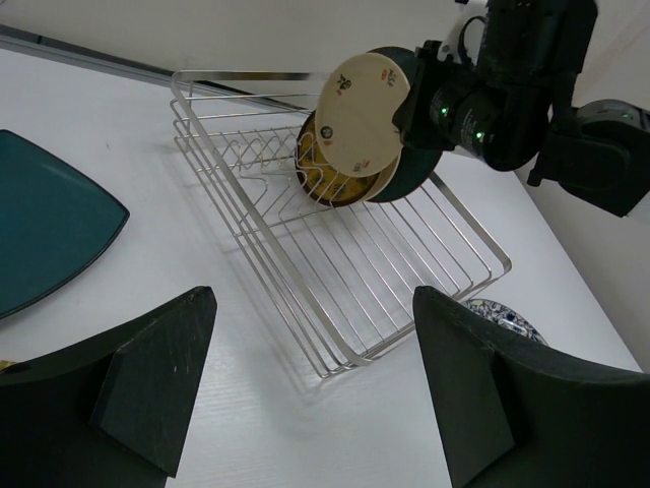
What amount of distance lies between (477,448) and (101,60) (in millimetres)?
702

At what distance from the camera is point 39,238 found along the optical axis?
15.06 inches

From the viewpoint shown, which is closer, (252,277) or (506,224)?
(252,277)

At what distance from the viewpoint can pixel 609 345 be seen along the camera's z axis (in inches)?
28.02

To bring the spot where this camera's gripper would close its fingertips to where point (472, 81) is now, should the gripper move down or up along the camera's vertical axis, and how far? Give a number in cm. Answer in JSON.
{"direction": "up", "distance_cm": 15.5}

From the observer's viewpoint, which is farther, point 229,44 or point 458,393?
point 229,44

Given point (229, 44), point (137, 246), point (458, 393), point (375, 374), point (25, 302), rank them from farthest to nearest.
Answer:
point (229, 44), point (375, 374), point (137, 246), point (25, 302), point (458, 393)

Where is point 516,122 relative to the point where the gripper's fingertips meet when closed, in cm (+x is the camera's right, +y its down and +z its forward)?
(14.6, -11.1, 14.4)

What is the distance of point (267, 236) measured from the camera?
0.409 meters

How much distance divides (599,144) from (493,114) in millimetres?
75

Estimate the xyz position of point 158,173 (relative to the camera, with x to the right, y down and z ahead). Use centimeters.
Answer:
(-21.8, -9.8, 51.1)

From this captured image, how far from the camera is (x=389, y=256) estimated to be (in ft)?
1.986

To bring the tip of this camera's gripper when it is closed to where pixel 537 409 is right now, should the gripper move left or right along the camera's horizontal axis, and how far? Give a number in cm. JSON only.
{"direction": "right", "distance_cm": 3.9}

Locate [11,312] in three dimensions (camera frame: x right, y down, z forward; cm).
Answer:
(-27.0, 5.4, 33.5)

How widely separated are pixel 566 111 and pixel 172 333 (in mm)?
302

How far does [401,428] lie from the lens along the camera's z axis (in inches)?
17.48

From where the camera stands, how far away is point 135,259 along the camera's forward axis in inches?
16.90

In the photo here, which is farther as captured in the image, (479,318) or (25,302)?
(25,302)

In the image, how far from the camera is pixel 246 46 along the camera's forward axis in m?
0.636

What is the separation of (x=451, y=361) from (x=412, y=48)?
2.366 ft

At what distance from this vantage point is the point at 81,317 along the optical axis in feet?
1.220

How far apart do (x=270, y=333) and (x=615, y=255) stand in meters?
0.732

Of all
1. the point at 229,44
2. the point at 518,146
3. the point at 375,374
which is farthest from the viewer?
the point at 229,44

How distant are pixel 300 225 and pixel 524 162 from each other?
322mm

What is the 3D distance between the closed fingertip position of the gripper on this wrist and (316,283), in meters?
0.367

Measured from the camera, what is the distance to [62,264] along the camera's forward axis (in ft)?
1.237

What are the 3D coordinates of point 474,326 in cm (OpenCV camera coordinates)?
(3.7, 1.9, 9.9)
